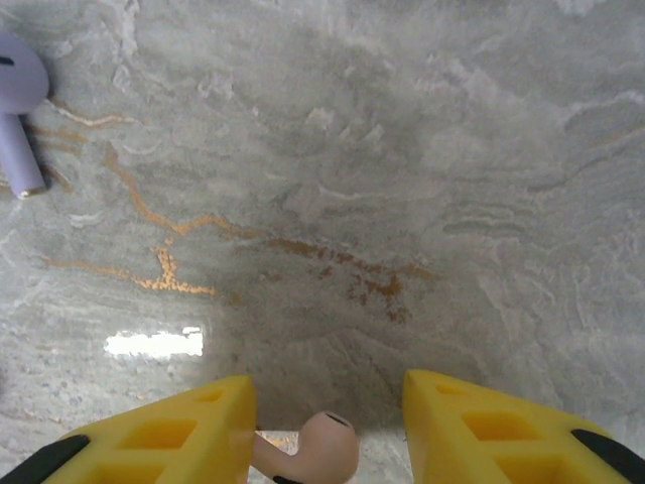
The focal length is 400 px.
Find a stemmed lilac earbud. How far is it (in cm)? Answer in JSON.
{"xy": [20, 101], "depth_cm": 7.6}
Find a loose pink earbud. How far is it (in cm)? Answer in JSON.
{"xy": [312, 451], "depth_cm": 9.2}
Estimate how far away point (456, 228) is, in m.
0.085
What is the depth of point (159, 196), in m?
0.087
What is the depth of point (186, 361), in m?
0.096
